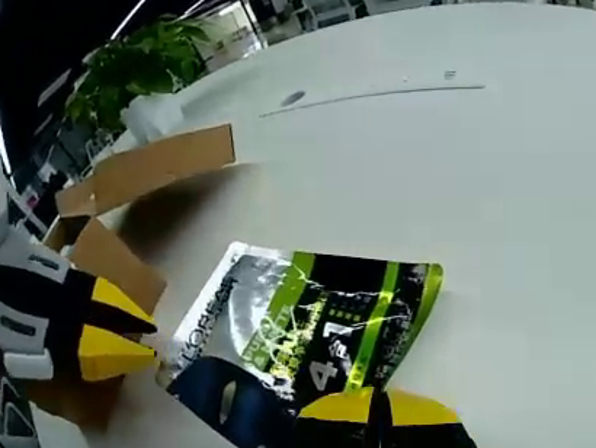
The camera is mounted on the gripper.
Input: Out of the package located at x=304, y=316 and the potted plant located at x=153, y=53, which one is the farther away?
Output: potted plant
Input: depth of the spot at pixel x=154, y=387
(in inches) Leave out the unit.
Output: 7.2
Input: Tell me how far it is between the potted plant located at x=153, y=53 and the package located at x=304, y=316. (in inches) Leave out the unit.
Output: 26.4
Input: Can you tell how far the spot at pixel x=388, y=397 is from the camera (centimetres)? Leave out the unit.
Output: 8.6
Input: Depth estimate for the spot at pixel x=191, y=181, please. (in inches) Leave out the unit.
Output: 14.9
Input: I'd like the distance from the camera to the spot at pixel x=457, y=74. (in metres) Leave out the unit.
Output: 0.275
